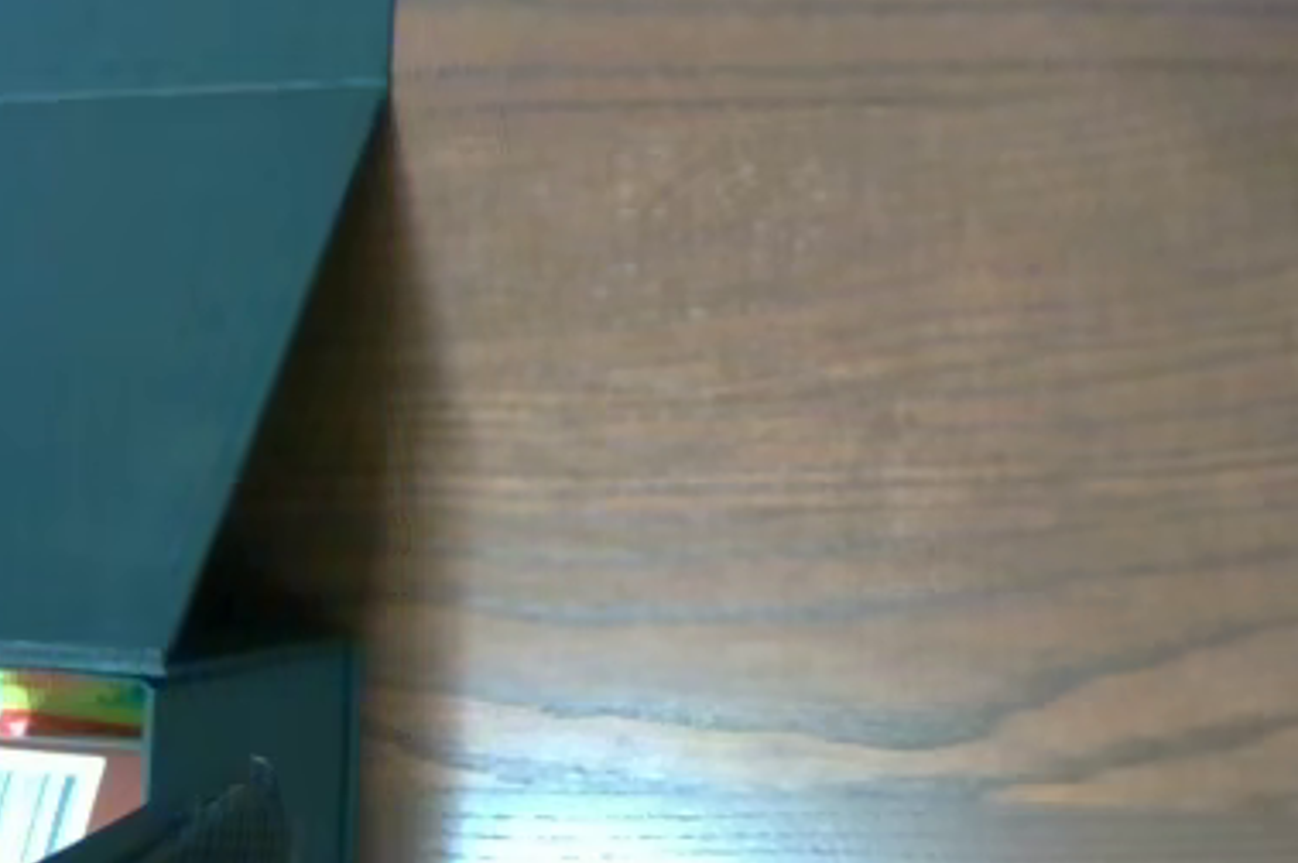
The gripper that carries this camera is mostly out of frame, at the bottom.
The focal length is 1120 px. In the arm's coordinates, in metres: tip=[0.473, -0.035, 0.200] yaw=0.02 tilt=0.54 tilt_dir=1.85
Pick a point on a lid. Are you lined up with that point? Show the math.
Lid: at (29, 248)
Where the gripper would land: (939, 639)
Offset right in the image ≈ -0.264 m
Offset up in the image ≈ 0.110 m
Image right, in the arm's axes = (cos(yaw), sin(yaw)) = (cos(0.02), sin(0.02)) = (1.000, 0.020)
Image up, in the arm's axes = (-sin(yaw), cos(yaw)) = (-0.020, 1.000)
Move = offset right * image right + offset up * image up = -0.264 * (1.000, 0.020) + 0.110 * (-0.020, 1.000) = (-0.266, 0.105) m
Goal = tip + move = (0.473, -0.035) + (-0.266, 0.105) = (0.207, 0.070) m
Distance to move = sqrt((-0.266)^2 + 0.105^2) = 0.286 m
Lined up (within 0.02 m)? 0.286 >= 0.02, so no
